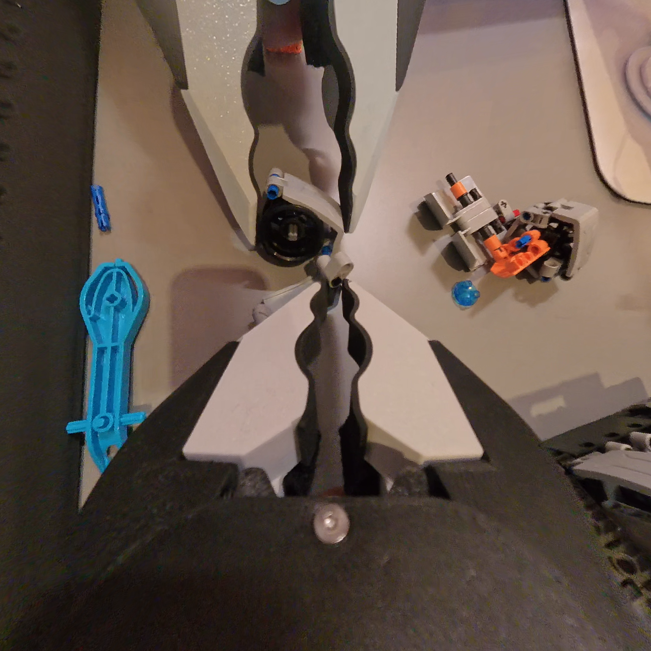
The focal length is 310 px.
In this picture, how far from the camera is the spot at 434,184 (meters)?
Around 0.198 m.
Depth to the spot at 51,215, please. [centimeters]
It's 14.1 cm away.
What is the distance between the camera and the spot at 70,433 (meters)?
About 0.135 m from the camera.
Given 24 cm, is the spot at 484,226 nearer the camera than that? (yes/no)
yes
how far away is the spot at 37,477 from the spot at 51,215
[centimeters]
About 11.1 cm.
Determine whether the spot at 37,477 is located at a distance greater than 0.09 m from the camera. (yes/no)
yes
